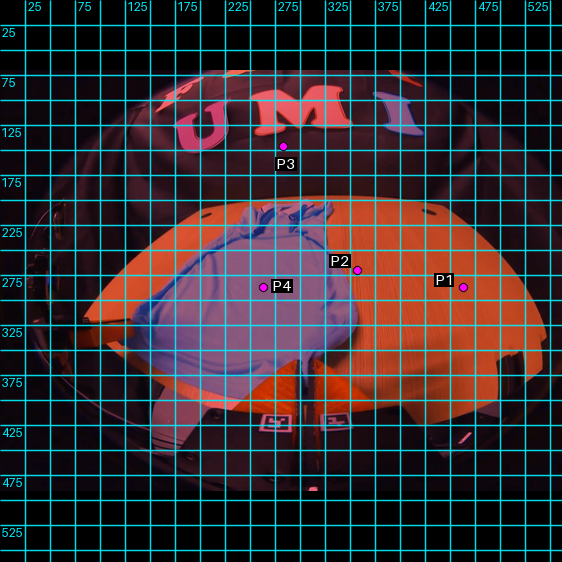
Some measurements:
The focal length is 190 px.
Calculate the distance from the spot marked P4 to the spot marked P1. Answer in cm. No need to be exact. 35 centimetres.
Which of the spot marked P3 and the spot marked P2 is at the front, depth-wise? The spot marked P2.
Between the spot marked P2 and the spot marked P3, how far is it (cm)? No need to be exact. 61 centimetres.
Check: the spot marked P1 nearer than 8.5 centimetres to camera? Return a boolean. False
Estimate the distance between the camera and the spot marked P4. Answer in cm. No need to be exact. 29 centimetres.
